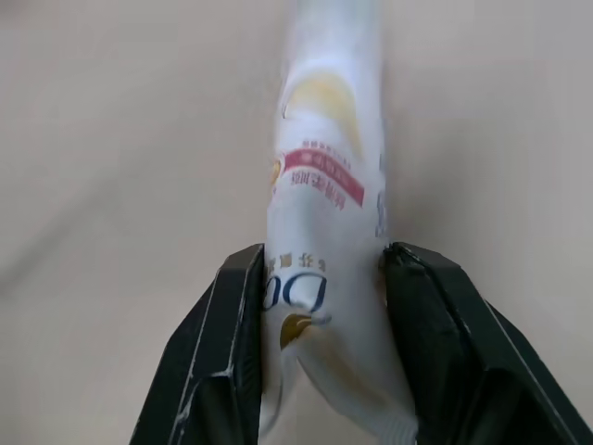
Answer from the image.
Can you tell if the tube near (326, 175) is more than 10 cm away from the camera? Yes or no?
No.
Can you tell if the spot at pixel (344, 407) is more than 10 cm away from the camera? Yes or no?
No.
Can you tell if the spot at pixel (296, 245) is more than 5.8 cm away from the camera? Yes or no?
Yes.
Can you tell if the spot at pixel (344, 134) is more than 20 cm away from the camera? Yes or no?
No.
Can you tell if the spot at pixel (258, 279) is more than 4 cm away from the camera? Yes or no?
Yes.
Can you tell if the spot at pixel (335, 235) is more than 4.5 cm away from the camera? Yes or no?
Yes.
